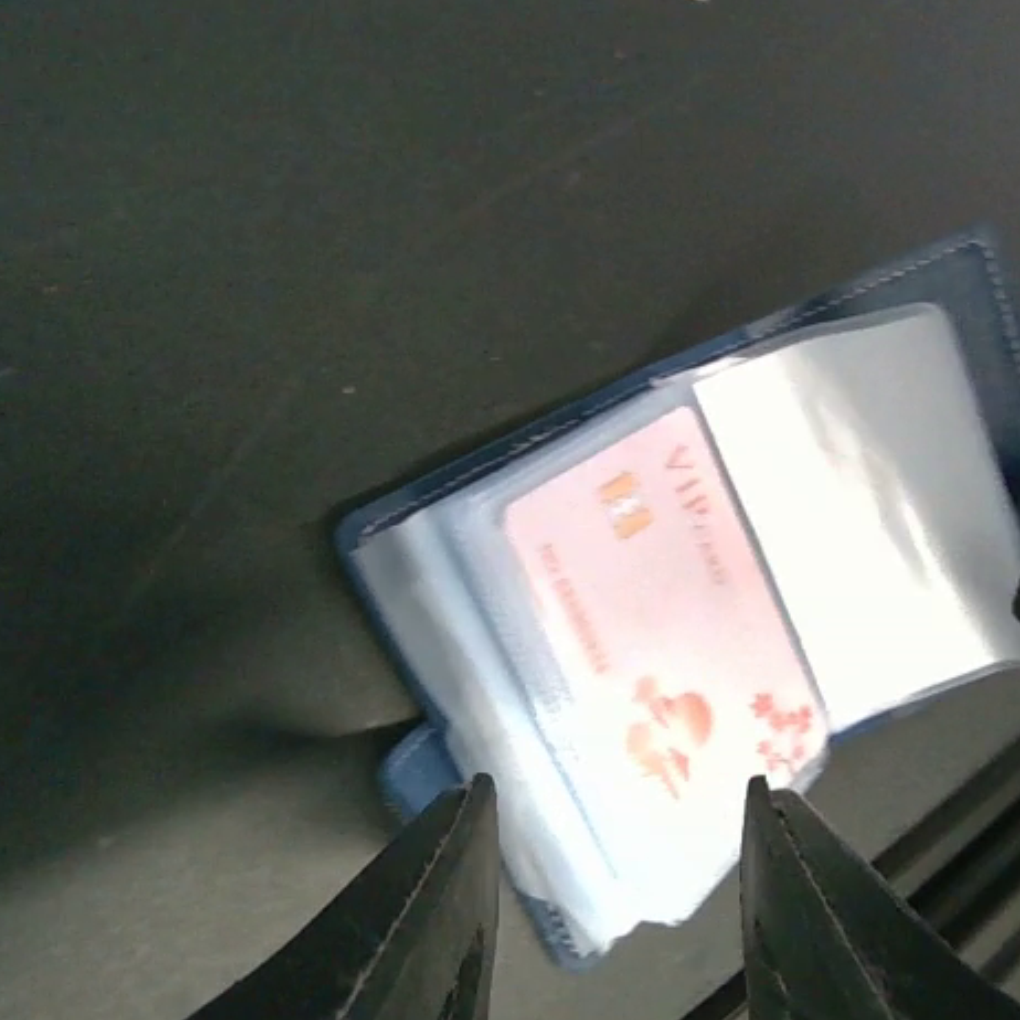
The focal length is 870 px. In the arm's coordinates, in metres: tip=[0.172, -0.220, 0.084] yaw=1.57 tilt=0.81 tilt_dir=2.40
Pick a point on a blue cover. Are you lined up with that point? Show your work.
Blue cover: pixel (409, 778)
Spot straight below the gripper: (388, 753)
Error right in the image ≈ 0.003 m
Error up in the image ≈ -0.005 m
Image right, in the arm's axes = (cos(yaw), sin(yaw)) = (cos(1.57), sin(1.57)) = (0.001, 1.000)
Image up, in the arm's axes = (-sin(yaw), cos(yaw)) = (-1.000, 0.001)
Move = error right · image right + error up · image up = 0.003 · (0.001, 1.000) + (-0.005) · (-1.000, 0.001) = (0.005, 0.003) m
New position = tip + move = (0.172, -0.220) + (0.005, 0.003) = (0.177, -0.217) m
Distance to move = √(0.005² + 0.003²) = 0.006 m
Lined up (within 0.02 m)? 0.006 < 0.02, so yes
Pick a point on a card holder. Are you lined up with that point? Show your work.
Card holder: pixel (425, 546)
Spot straight below the gripper: (388, 753)
Error right in the image ≈ 0.001 m
Error up in the image ≈ 0.036 m
Image right, in the arm's axes = (cos(yaw), sin(yaw)) = (cos(1.57), sin(1.57)) = (0.001, 1.000)
Image up, in the arm's axes = (-sin(yaw), cos(yaw)) = (-1.000, 0.001)
Move = error right · image right + error up · image up = 0.001 · (0.001, 1.000) + 0.036 · (-1.000, 0.001) = (-0.036, 0.001) m
New position = tip + move = (0.172, -0.220) + (-0.036, 0.001) = (0.136, -0.219) m
Distance to move = √((-0.036)² + 0.001²) = 0.036 m
Lined up (within 0.02 m)? 0.036 ≥ 0.02, so no
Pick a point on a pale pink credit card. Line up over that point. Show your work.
Pale pink credit card: pixel (694, 700)
Spot straight below the gripper: (388, 753)
Error right in the image ≈ 0.059 m
Error up in the image ≈ 0.008 m
Image right, in the arm's axes = (cos(yaw), sin(yaw)) = (cos(1.57), sin(1.57)) = (0.001, 1.000)
Image up, in the arm's axes = (-sin(yaw), cos(yaw)) = (-1.000, 0.001)
Move = error right · image right + error up · image up = 0.059 · (0.001, 1.000) + 0.008 · (-1.000, 0.001) = (-0.008, 0.059) m
New position = tip + move = (0.172, -0.220) + (-0.008, 0.059) = (0.164, -0.161) m
Distance to move = √((-0.008)² + 0.059²) = 0.060 m
Lined up before the move (within 0.02 m)? 0.060 ≥ 0.02, so no
